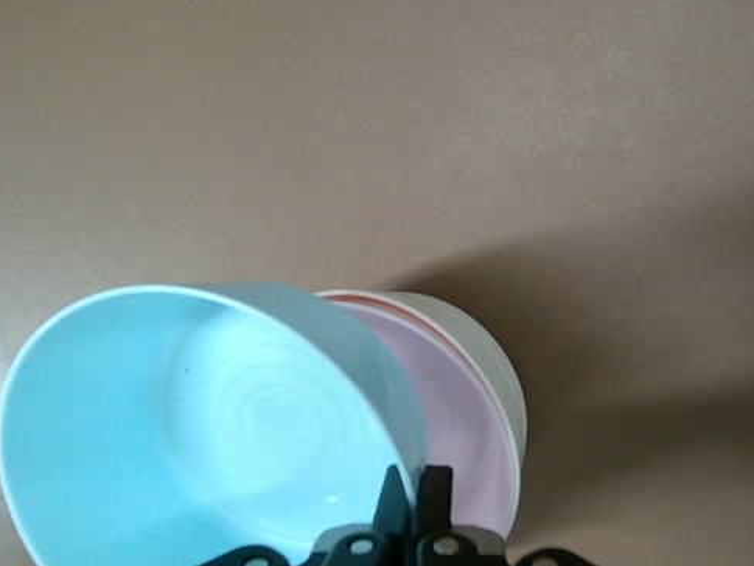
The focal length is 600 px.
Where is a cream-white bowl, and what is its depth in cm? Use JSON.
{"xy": [481, 352], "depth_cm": 21.5}
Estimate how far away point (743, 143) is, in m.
0.190
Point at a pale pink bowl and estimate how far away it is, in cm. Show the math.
Pixel: (474, 453)
Endpoints: (394, 293), (518, 502)
Size in pixels = √((518 − 394)² + (502 − 293)²) = 243 px
Physical size ≈ 8.4 cm
Distance = focal length × physical size ÷ size in pixels = 600 × 8.4 ÷ 243 = 20.7 cm
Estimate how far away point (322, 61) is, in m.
0.245
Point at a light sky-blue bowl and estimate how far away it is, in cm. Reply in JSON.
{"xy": [195, 453], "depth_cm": 19.3}
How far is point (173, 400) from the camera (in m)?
0.190
